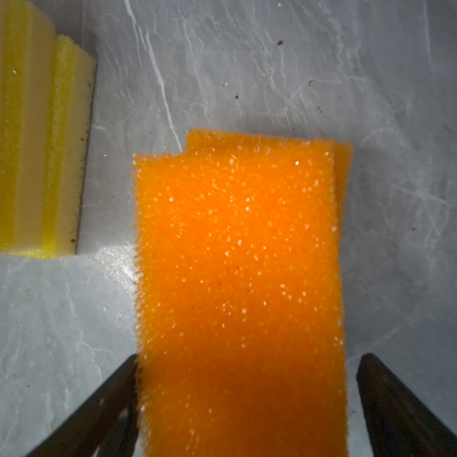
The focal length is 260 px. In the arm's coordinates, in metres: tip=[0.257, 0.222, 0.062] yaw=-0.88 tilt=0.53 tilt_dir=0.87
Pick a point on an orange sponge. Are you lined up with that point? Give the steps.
Orange sponge: pixel (212, 370)
Spot straight below the gripper: (268, 324)
Gap right in the image ≈ -0.013 m
Gap up in the image ≈ 0.006 m (as if seen from straight overhead; perspective puts the point's pixel below the landing spot)
Image right, in the arm's axes = (cos(yaw), sin(yaw)) = (cos(-0.88), sin(-0.88)) = (0.637, -0.771)
Image up, in the arm's axes = (-sin(yaw), cos(yaw)) = (0.771, 0.637)
Move = gap right × image right + gap up × image up = -0.013 × (0.637, -0.771) + 0.006 × (0.771, 0.637) = (-0.004, 0.014) m
Target = tip + move = (0.257, 0.222) + (-0.004, 0.014) = (0.253, 0.236) m
Distance to move = √((-0.004)² + 0.014²) = 0.015 m
Lined up (within 0.02 m)? 0.015 < 0.02, so yes
